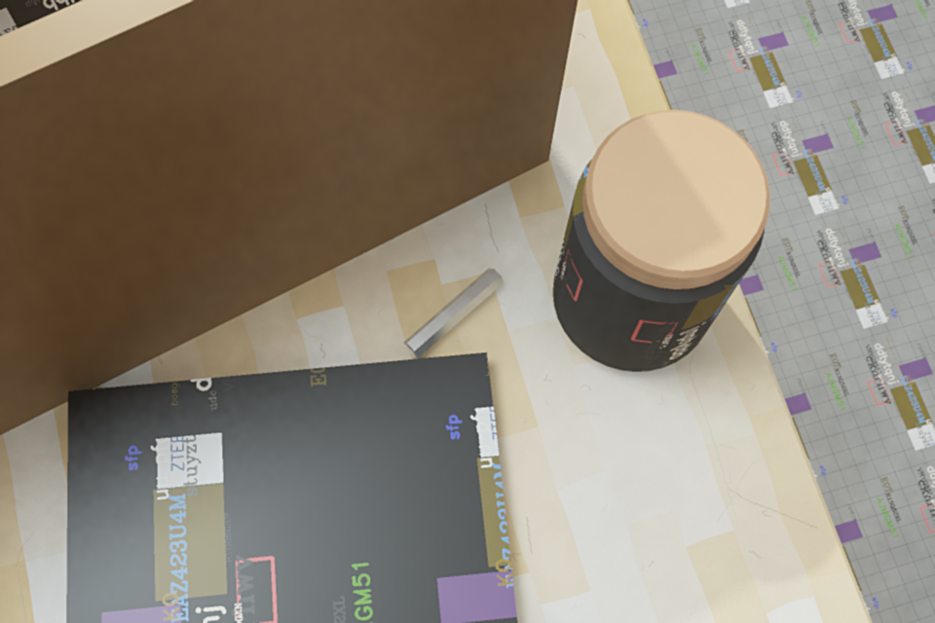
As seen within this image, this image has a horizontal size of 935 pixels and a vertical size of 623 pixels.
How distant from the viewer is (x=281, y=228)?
461mm

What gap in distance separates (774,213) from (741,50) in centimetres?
22.8

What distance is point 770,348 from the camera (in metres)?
1.381

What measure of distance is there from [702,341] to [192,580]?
0.773 feet

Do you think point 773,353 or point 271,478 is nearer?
point 271,478

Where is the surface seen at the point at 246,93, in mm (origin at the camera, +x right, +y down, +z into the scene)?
(-68, -67, 365)

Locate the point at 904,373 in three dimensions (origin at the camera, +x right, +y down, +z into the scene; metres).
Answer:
(0.506, 0.072, 1.373)

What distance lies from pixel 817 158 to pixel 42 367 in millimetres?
1186

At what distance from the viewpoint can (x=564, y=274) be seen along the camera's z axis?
473 millimetres

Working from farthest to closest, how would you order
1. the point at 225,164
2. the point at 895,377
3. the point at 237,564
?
the point at 895,377 > the point at 237,564 > the point at 225,164

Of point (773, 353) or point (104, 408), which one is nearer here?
point (104, 408)

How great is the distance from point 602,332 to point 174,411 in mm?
178

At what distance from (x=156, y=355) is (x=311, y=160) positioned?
0.135 meters

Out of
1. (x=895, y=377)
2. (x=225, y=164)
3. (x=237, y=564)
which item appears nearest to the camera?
(x=225, y=164)

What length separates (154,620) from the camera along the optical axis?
1.515 ft

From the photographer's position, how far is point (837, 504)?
1.322 metres

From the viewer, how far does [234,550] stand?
1.545 feet

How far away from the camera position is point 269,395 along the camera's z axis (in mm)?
492

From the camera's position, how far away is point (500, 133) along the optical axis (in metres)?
0.489

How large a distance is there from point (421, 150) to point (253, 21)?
5.41 inches

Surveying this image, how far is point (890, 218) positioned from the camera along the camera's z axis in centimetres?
143.8

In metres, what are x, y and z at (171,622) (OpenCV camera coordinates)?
(-0.115, 0.121, 0.462)

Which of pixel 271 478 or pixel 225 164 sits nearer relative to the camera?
pixel 225 164
